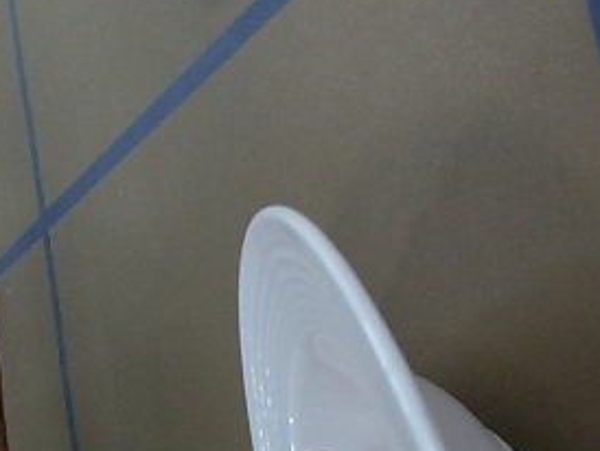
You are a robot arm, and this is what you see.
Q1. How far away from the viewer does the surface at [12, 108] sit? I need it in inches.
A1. Roughly 23.8 in.

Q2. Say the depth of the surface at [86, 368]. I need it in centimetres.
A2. The surface at [86, 368] sits about 52.4 cm away.

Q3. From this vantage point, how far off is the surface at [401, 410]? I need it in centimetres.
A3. 19.0 cm, roughly.

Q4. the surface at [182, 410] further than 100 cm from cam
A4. Nope

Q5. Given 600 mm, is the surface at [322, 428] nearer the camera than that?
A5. Yep

